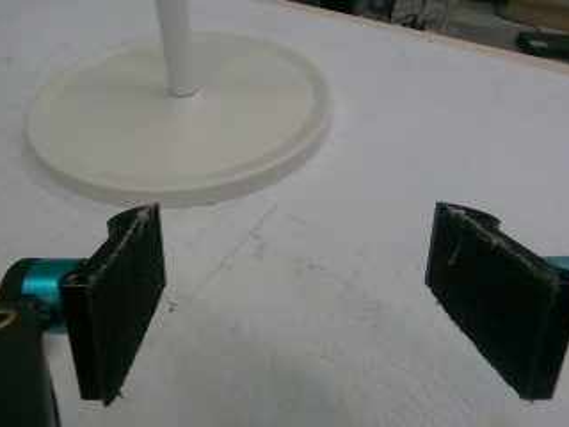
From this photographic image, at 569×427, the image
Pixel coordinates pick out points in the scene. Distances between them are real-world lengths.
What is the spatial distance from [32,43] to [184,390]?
364 mm

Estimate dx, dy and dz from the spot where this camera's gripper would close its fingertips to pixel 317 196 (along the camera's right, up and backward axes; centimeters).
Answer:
(1.8, 1.6, -10.3)

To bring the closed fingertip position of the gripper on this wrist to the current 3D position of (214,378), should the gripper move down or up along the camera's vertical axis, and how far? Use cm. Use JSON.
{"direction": "down", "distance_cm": 5.6}

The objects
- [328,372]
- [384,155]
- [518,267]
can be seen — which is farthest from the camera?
[384,155]

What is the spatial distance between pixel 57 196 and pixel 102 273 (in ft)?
0.55

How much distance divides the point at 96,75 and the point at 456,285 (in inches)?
11.34

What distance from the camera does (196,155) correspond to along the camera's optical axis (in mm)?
219

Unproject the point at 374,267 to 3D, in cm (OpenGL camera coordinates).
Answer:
(4.2, -2.5, -18.4)

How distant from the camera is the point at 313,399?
0.465 ft

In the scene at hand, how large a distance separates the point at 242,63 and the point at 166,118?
0.295 ft

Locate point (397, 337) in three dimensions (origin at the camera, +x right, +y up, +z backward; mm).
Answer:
(46, -50, -161)

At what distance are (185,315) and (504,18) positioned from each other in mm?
2588

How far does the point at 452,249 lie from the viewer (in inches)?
3.64

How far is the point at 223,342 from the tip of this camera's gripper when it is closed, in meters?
0.07

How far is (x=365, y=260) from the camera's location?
0.613 feet

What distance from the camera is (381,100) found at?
0.949 feet

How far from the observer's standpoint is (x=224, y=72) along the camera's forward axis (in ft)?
0.95

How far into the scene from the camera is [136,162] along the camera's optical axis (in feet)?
0.70

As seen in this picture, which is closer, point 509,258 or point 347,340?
point 509,258

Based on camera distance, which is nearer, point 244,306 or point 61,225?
point 244,306

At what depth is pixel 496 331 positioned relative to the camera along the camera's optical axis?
7.9 cm

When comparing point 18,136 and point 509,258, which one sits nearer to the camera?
point 509,258

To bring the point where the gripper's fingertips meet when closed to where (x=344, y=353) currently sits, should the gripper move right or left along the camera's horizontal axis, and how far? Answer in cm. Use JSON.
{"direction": "right", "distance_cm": 2.3}

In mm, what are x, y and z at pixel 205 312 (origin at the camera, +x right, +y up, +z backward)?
(-34, -42, -163)

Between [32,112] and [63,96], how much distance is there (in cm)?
2.5

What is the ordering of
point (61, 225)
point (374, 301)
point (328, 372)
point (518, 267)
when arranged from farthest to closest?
point (61, 225) > point (374, 301) > point (328, 372) > point (518, 267)

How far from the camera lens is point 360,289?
0.576 feet
